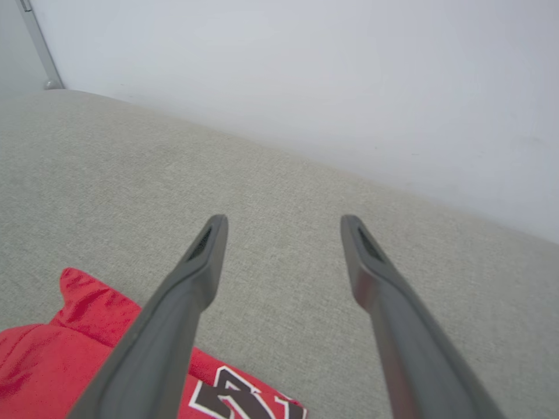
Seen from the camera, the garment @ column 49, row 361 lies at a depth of 18.7 centimeters.
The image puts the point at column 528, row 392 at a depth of 22.7 centimeters.
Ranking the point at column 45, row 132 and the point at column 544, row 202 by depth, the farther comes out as the point at column 544, row 202.
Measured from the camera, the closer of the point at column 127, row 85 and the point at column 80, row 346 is the point at column 80, row 346.
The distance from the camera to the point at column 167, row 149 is 42.6 centimeters.
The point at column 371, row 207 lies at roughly 38.1 centimeters from the camera.
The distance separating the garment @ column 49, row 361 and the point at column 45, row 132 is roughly 38.7 centimeters.
